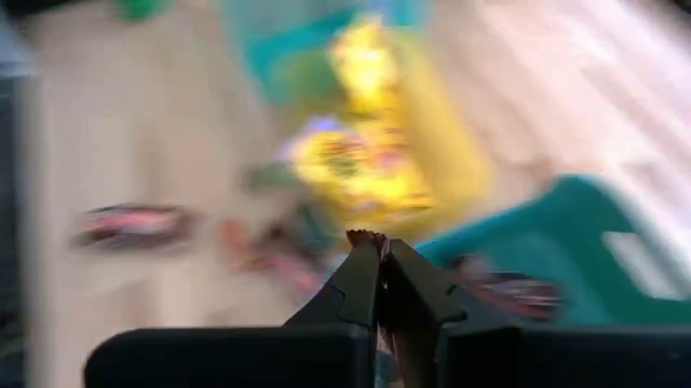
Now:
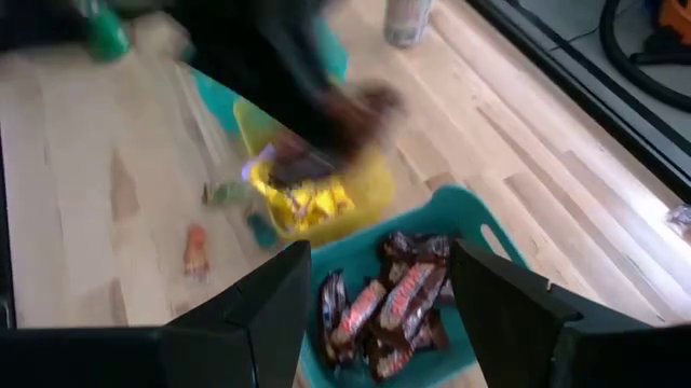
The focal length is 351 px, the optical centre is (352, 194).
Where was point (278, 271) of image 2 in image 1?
on the gripper
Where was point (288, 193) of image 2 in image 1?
[346, 179]
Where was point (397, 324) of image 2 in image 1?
hidden
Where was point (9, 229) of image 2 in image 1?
[34, 217]
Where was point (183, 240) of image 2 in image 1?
[219, 235]
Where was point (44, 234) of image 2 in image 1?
[70, 224]
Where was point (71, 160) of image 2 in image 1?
[99, 139]
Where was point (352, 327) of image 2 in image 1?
hidden
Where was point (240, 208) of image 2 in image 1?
[286, 196]
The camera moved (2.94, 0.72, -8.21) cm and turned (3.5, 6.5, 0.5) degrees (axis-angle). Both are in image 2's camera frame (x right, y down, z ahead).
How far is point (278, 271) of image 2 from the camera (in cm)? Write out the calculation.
Match in image 1: it moves with the camera, so can't triangulate
Depth by eye ≈ 8.2 cm
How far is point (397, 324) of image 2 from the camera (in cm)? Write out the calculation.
Match in image 1: hidden, so can't triangulate
Depth by eye ≈ 30.6 cm
